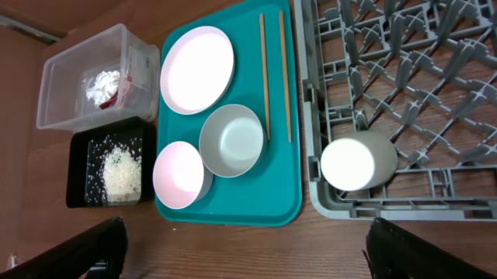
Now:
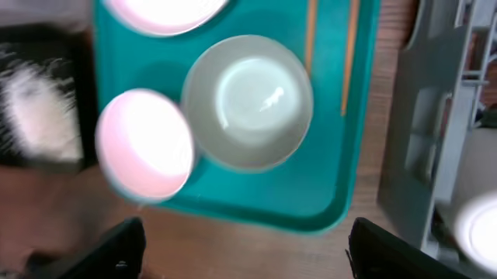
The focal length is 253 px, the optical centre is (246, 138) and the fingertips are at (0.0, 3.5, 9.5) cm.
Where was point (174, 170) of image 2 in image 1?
[192, 189]
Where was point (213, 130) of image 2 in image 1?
[218, 162]
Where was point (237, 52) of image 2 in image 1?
[227, 115]
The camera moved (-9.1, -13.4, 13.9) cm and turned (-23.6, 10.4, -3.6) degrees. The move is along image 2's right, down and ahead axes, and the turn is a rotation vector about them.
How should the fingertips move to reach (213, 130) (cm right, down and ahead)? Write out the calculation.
Match in image 1: (218, 162)
Lens distortion: small
Corrected for the turn = (218, 162) rotated by (23.6, -10.4, 3.6) degrees = (169, 50)
Shift in y = 50 - 130 = -80 px
Pixels from centre = 50 - 138 = -88 px
Depth = (focal length · move down - pixels from centre · move ahead) / shift = (253 · (-13.4) - (-88) · 13.9) / (-80) = (-3390.2 - (-1223.2)) / (-80) = -2167 / (-80) = 27.1 cm
Right of the camera = (x - centre x) · depth / focal length = (213 - 246) · 27.1 / 253 = -3.5 cm
Down from the camera = (y - centre y) · depth / focal length = (130 - 138) · 27.1 / 253 = -0.9 cm
From the fingertips = (right, down, depth) - fingertips = (-3.5, -0.9, 27.1) - (0.0, 3.5, 9.5) = (-3.5, -4.4, 17.6) cm
Between the fingers? no
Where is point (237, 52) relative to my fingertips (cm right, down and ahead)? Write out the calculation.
Match in image 1: (227, 115)
Lens distortion: small
Corrected for the turn = (227, 115) rotated by (23.6, -10.4, 3.6) degrees = (178, -7)
Shift in x = 178 - 237 = -59 px
Pixels from centre = 178 - 246 = -68 px
Depth = (focal length · move right - pixels from centre · move ahead) / shift = (253 · (-9.1) - (-68) · 13.9) / (-59) = (-2302.3 - (-945.2)) / (-59) = -1357.1 / (-59) = 23.0 cm
Right of the camera = (x - centre x) · depth / focal length = (237 - 246) · 23.0 / 253 = -0.8 cm
Down from the camera = (y - centre y) · depth / focal length = (52 - 138) · 23.0 / 253 = -7.8 cm
From the fingertips = (right, down, depth) - fingertips = (-0.8, -7.8, 23.0) - (0.0, 3.5, 9.5) = (-0.8, -11.3, 13.5) cm
Between the fingers? no
